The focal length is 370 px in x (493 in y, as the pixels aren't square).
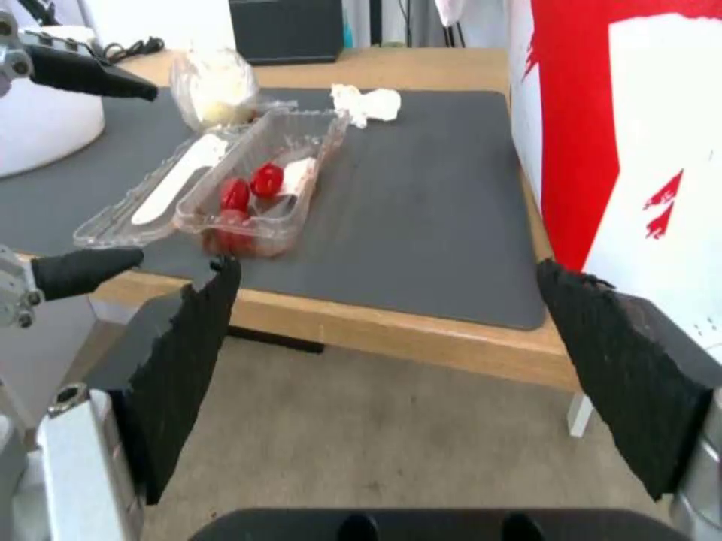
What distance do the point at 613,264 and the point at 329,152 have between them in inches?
10.57

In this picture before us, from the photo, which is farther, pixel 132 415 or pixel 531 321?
pixel 531 321

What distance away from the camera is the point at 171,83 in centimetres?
47.8

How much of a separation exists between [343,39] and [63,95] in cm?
49.5

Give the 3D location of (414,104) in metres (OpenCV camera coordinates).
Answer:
(0.070, -0.175, 0.506)

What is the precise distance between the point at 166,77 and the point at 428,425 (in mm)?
891

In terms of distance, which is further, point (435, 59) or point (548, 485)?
point (548, 485)

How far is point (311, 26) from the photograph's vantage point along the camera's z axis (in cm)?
72.2

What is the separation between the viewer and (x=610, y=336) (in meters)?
0.092

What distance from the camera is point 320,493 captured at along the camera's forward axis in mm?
901

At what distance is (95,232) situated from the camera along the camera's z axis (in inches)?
12.72

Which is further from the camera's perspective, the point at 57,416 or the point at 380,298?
the point at 380,298

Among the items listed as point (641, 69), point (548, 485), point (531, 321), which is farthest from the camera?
point (548, 485)

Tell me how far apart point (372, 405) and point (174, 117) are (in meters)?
0.761

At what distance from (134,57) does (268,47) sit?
0.391 metres

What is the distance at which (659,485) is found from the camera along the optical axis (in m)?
0.079

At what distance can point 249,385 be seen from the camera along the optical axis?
1.116 meters

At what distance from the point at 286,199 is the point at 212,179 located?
0.067 metres

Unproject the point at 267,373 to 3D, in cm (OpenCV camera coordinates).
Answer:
(-30.3, 23.7, 114.2)

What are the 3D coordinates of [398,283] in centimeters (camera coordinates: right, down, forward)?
(2.6, 0.6, 27.3)

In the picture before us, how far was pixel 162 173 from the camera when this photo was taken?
0.394 m

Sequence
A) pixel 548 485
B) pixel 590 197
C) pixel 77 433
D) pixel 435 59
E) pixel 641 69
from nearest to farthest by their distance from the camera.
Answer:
pixel 77 433
pixel 641 69
pixel 590 197
pixel 435 59
pixel 548 485

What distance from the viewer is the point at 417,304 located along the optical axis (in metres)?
0.259
